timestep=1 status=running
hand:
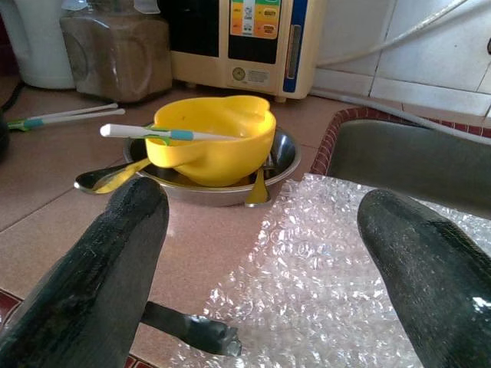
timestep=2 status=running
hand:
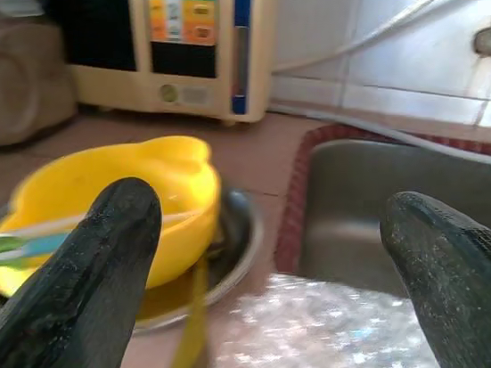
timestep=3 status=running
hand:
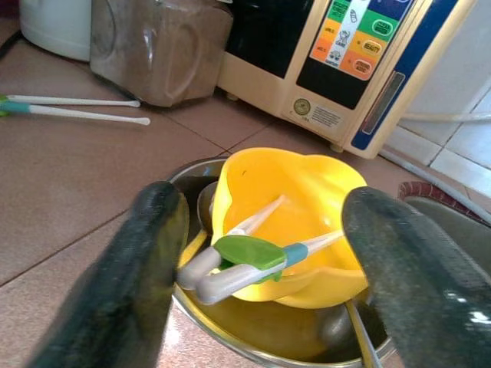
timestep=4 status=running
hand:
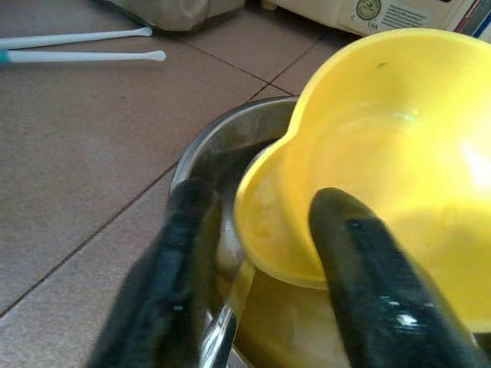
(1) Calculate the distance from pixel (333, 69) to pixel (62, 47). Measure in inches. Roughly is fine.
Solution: 8 inches.
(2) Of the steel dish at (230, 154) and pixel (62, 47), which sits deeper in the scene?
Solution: Pixel (62, 47).
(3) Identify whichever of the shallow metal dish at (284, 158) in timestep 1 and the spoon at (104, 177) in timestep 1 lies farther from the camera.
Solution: The shallow metal dish.
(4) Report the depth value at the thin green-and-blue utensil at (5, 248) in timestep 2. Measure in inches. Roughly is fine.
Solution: 5 inches.
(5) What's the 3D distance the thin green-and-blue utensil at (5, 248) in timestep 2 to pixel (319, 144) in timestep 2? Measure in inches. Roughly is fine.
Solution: 14 inches.
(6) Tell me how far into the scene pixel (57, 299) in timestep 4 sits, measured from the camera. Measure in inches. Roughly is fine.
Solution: 5 inches.
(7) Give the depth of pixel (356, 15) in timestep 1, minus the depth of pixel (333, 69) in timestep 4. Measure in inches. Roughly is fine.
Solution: 15 inches.
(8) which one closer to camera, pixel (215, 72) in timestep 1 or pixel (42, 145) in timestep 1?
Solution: Pixel (42, 145) in timestep 1.
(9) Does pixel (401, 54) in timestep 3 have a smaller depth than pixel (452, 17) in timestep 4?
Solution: No.
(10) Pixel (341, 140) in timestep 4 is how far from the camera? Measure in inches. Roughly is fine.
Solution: 6 inches.
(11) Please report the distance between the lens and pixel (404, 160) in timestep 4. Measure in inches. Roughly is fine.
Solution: 6 inches.
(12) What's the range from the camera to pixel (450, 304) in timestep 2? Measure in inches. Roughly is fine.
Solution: 3 inches.
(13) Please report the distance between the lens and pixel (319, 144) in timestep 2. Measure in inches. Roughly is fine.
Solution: 17 inches.
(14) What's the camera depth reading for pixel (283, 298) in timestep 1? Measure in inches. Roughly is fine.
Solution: 6 inches.
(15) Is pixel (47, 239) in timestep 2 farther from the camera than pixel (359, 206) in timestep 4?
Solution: Yes.
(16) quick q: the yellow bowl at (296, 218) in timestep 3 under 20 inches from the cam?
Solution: Yes.
